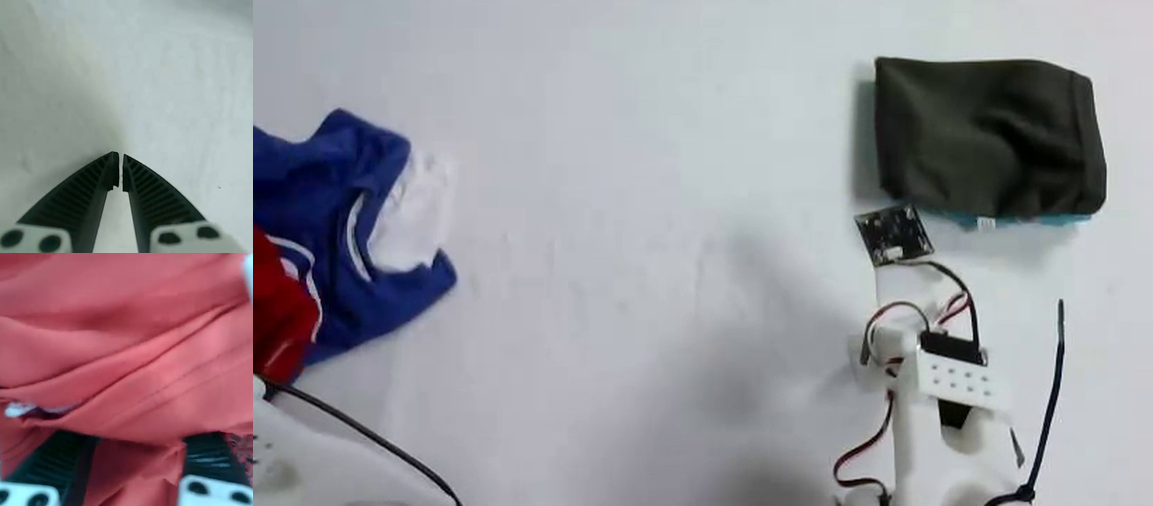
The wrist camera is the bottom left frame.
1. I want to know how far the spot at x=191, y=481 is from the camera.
about 0.079 metres
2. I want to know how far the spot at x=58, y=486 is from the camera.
about 0.079 metres
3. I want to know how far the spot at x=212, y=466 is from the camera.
about 0.087 metres
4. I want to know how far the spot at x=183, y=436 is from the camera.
about 0.104 metres
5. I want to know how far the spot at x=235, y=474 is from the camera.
about 0.084 metres
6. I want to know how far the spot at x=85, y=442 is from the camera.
about 0.102 metres
